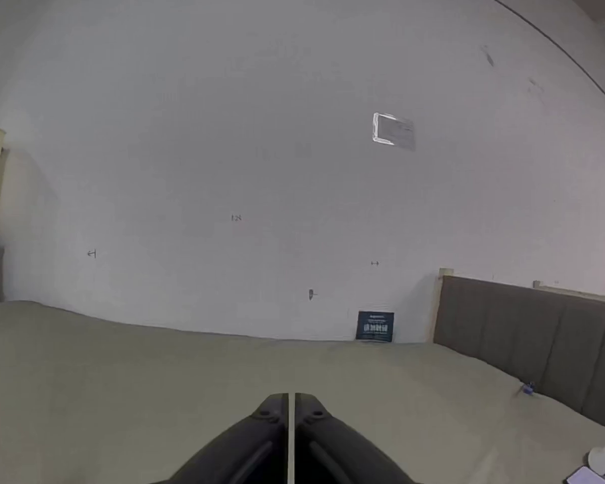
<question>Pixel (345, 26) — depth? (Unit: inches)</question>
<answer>Depth: 48.8 inches.</answer>
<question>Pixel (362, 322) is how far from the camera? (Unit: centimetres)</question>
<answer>It's roughly 119.0 centimetres from the lens.</answer>
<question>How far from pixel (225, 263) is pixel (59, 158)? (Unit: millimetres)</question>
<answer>Approximately 984 millimetres.</answer>
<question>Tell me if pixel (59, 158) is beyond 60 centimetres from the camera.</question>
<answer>yes</answer>
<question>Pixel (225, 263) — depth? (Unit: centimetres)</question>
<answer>Maybe 110.9 centimetres.</answer>
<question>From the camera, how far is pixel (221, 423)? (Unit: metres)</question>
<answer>Roughly 0.446 metres from the viewpoint.</answer>
